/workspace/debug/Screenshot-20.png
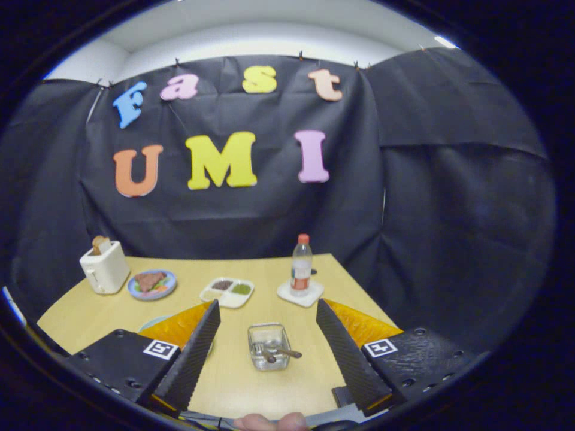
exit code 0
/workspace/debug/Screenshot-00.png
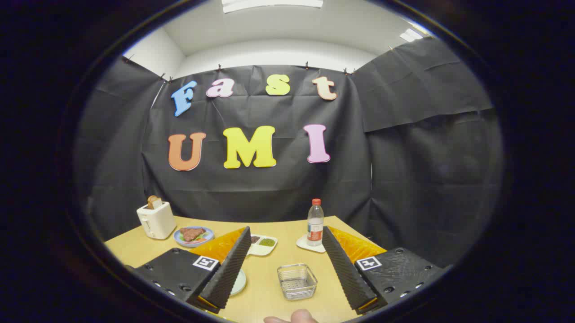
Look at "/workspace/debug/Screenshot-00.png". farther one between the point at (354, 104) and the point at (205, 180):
The point at (354, 104)
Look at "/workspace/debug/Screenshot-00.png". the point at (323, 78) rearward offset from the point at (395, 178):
329 millimeters
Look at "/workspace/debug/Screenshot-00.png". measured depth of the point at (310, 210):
492 millimeters
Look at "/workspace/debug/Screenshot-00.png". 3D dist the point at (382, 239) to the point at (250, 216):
955 millimeters
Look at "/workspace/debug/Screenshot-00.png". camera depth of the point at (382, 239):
728 millimeters
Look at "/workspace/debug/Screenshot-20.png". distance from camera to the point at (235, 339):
353 millimeters
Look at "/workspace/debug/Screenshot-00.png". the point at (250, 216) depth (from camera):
893 millimeters
